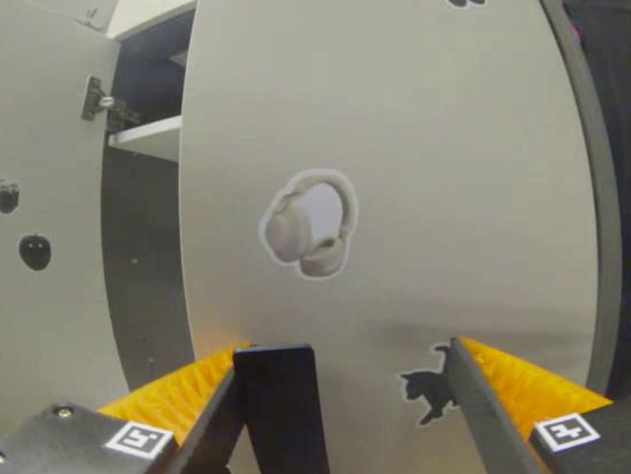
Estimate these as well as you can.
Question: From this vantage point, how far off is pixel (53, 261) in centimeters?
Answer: 31.9cm

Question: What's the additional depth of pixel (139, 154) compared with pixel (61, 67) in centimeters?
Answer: 15.3cm

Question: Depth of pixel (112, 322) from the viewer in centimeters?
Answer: 39.8cm

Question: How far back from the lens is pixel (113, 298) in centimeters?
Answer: 40.6cm

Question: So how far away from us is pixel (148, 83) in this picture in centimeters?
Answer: 44.3cm

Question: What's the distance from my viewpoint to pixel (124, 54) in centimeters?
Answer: 38.9cm

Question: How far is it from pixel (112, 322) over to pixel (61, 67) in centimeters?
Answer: 34.8cm

